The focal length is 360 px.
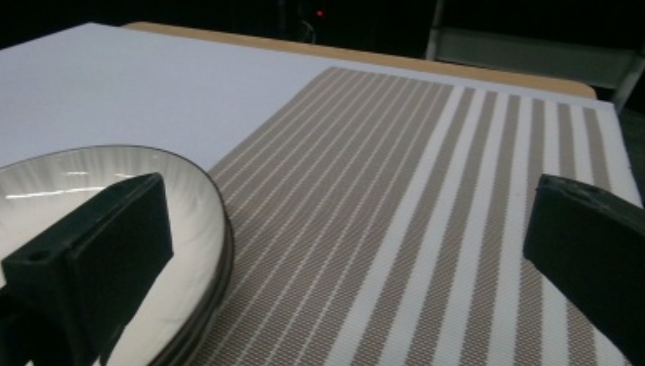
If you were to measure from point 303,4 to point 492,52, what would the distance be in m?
1.02

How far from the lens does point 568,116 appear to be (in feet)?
1.13

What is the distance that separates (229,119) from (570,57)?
5.064 ft

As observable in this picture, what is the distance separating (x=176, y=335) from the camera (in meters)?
0.14

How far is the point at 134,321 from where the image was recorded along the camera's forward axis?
185 millimetres

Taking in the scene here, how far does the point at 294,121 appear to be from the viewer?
1.139 ft

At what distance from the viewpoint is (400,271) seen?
0.21 m

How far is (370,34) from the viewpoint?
5.603 ft

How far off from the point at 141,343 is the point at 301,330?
0.08 metres

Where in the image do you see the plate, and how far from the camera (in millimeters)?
(37, 191), 226 millimeters

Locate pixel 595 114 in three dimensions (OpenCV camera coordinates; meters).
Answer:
(0.260, -0.065, 0.346)

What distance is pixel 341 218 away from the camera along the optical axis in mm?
244

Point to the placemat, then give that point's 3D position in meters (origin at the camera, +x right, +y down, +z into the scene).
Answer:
[398,169], at (0.059, -0.010, 0.283)

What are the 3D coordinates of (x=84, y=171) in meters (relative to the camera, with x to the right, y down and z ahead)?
(-0.155, -0.008, 0.233)

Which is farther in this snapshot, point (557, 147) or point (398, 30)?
point (398, 30)

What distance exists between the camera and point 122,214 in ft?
0.23

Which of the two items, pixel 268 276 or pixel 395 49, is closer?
pixel 268 276

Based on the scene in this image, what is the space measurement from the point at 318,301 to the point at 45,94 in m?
0.41

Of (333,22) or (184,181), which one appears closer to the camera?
(184,181)
